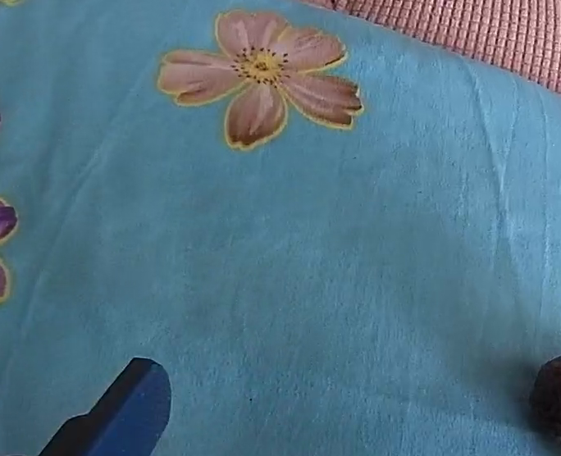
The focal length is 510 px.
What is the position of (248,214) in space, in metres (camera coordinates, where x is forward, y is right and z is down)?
(0.181, -0.012, -0.005)

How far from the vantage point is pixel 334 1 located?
316mm

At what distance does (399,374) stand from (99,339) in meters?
0.099

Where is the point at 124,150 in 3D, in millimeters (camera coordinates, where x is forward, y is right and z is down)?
(186, -61, -29)

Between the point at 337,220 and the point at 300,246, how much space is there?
18 millimetres

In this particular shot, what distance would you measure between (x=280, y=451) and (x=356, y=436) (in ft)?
0.081

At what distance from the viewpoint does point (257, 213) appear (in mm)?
182

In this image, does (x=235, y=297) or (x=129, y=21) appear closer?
(x=235, y=297)

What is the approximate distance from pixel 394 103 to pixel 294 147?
0.054 metres

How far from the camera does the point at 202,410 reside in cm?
14.7

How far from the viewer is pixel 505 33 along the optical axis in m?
0.289

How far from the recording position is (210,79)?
8.22 inches

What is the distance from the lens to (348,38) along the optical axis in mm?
233

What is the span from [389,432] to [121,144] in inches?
5.57

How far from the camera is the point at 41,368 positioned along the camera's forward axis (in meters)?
0.145

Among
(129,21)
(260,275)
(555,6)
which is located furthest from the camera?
(555,6)

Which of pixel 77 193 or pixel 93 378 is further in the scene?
pixel 77 193

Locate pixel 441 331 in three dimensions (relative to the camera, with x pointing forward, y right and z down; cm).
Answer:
(16.9, 5.6, 3.7)

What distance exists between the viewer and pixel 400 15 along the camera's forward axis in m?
0.297

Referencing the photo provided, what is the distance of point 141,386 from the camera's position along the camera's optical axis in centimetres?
10.1

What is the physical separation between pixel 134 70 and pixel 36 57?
1.94 inches

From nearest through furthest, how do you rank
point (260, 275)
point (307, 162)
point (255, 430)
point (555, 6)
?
1. point (255, 430)
2. point (260, 275)
3. point (307, 162)
4. point (555, 6)

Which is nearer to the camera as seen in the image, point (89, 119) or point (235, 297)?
point (235, 297)
